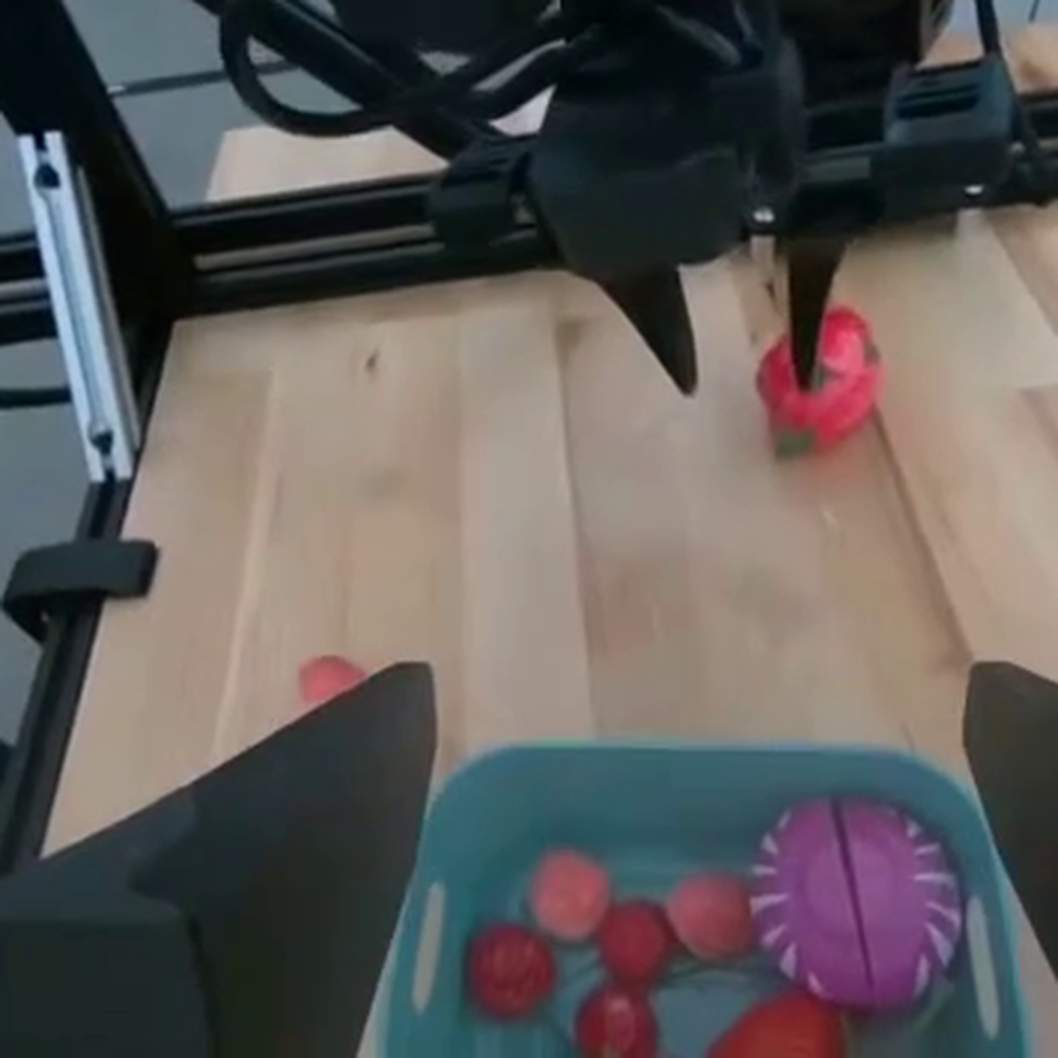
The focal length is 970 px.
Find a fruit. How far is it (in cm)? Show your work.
Pixel: (508, 955)
Opposite edges: (466, 971), (555, 971)
Apparent size = 555 - 466 = 89 px
Physical size ≈ 2.6 cm
Distance = focal length · physical size / apparent size = 970 · 2.6 / 89 = 28.3 cm
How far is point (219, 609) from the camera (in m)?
0.39
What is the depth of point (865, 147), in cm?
26.2
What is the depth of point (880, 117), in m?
0.27
